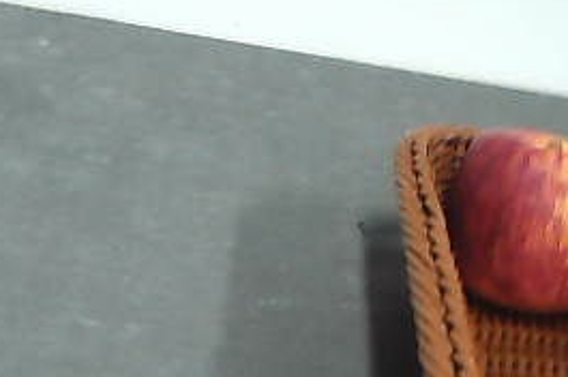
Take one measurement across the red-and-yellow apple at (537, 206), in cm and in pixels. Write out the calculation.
Real size ≈ 6.9 cm
Opposite edges: (515, 308), (553, 135)
Apparent size = √((553 - 515)² + (308 - 135)²) = 177 px
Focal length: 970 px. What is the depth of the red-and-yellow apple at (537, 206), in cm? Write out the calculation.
Depth = focal length · real size / apparent size = 970 · 6.9 / 177 = 37.8 cm
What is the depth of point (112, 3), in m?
0.694
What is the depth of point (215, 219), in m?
0.463
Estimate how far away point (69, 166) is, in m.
0.488
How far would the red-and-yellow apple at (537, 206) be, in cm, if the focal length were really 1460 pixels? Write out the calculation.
Depth = focal length · real size / apparent size = 1460 · 6.9 / 177 = 56.9 cm
